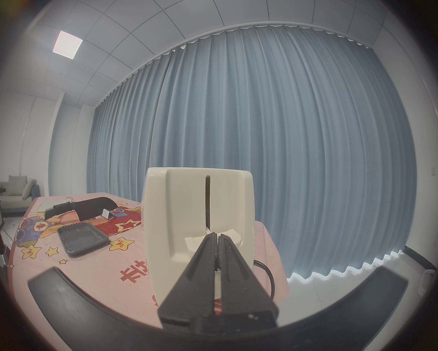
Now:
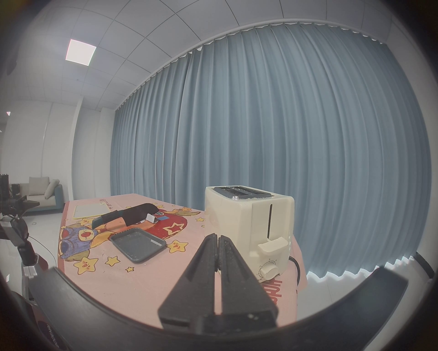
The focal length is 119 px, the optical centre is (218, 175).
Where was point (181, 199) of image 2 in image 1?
hidden
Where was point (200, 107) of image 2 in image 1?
[178, 104]
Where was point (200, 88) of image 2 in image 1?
[179, 85]
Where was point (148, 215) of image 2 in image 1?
[104, 211]
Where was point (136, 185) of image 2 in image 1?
[111, 185]
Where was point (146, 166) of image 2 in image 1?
[121, 166]
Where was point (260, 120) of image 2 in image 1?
[237, 117]
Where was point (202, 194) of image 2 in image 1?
hidden
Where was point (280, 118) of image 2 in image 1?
[257, 114]
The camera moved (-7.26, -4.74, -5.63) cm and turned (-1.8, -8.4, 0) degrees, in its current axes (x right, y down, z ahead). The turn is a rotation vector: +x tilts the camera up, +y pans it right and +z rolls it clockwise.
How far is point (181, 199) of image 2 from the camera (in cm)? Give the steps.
Match in image 1: hidden, so can't triangulate
Estimated depth ~ 130.4 cm
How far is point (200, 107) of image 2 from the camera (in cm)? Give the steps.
Match in image 1: (178, 104)
Lens distortion: too large to triangulate
Estimated depth ~ 121.7 cm
